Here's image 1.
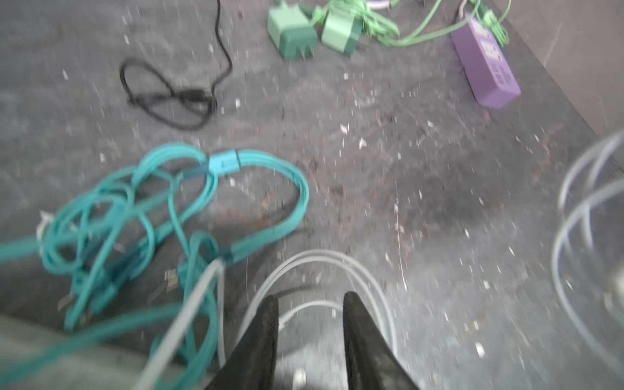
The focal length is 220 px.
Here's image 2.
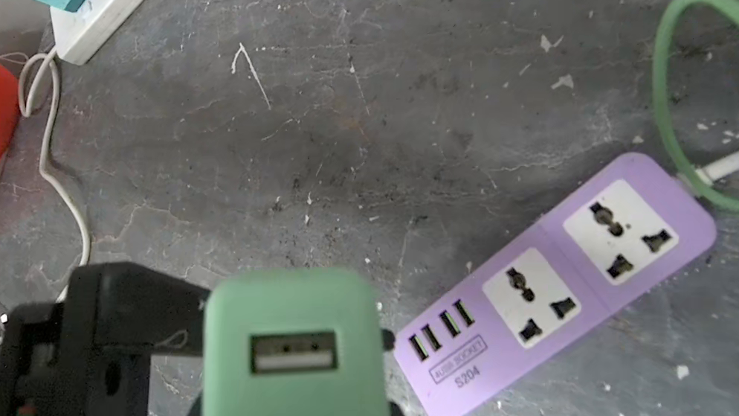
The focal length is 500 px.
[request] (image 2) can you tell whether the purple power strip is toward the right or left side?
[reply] right
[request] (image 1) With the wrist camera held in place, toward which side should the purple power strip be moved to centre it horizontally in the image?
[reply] left
